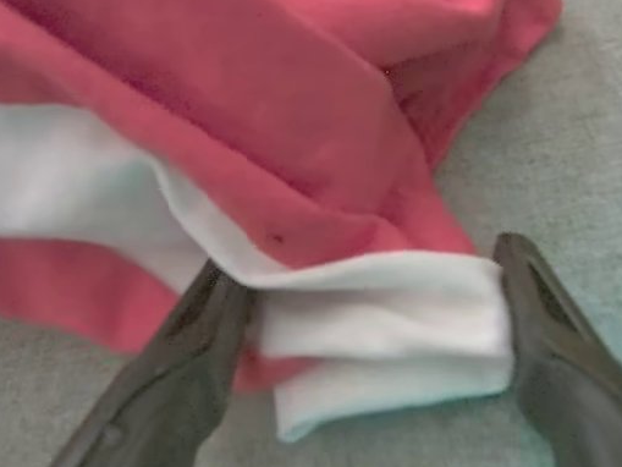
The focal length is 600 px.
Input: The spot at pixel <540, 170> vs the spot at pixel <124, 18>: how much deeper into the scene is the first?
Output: 0.029 m
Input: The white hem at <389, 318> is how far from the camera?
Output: 0.093 m
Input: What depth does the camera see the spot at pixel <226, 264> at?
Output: 0.092 m
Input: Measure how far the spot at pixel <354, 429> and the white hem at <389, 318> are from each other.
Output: 0.020 m
